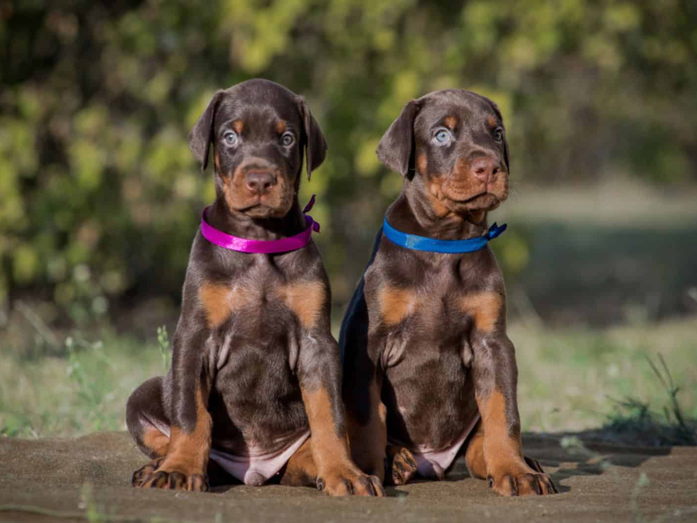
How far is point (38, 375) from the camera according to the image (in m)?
6.91

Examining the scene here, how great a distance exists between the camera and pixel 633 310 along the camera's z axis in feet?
41.7

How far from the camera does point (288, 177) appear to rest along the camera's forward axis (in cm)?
429

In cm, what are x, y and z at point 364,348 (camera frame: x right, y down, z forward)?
(7, 39, 450)

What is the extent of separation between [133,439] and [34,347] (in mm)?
4185

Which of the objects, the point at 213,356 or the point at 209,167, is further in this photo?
the point at 209,167

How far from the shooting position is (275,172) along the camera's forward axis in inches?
163

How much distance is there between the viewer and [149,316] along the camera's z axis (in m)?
11.6

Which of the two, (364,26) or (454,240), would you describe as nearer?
(454,240)

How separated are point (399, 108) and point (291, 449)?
17.9 feet

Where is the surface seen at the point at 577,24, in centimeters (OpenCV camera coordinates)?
(240, -248, 1038)

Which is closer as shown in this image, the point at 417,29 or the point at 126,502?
the point at 126,502

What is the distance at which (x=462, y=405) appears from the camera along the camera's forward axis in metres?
4.64

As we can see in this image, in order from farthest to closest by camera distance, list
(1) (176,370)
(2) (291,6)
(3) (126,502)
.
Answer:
(2) (291,6) > (1) (176,370) > (3) (126,502)

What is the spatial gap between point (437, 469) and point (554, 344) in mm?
4620

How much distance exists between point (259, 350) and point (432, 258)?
92 cm

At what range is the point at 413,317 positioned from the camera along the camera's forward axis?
449 cm

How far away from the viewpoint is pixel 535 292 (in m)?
15.1

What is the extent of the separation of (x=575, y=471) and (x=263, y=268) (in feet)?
6.19

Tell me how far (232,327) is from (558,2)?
6.93 metres

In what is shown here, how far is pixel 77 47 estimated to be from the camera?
10519mm

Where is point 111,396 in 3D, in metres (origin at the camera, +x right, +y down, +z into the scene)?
(-1.40, 0.80, 5.87)

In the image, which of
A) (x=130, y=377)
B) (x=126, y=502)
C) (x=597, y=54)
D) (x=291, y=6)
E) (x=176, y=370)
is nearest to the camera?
(x=126, y=502)
